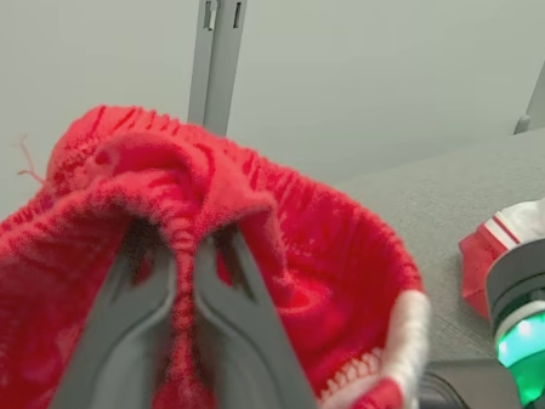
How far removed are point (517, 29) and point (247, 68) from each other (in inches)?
29.34

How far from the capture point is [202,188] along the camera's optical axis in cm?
9.6

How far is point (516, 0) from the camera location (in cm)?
127.5

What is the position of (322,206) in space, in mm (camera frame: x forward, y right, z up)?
(126, 10, 0)

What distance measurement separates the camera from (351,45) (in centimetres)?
98.4

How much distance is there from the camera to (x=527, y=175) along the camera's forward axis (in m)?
0.746

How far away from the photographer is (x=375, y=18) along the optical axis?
997 mm

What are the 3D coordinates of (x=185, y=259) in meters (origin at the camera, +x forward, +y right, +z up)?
(0.088, -0.013, -0.008)

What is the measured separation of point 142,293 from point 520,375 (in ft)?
0.422

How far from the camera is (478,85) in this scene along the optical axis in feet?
4.348

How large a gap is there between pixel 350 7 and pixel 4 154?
0.578 meters

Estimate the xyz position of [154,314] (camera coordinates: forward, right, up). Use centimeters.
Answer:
(7.8, -1.5, -1.5)

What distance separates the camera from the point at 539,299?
7.19 inches

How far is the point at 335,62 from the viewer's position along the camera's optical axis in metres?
0.978

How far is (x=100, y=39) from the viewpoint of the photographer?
2.170 ft

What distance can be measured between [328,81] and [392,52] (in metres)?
0.159
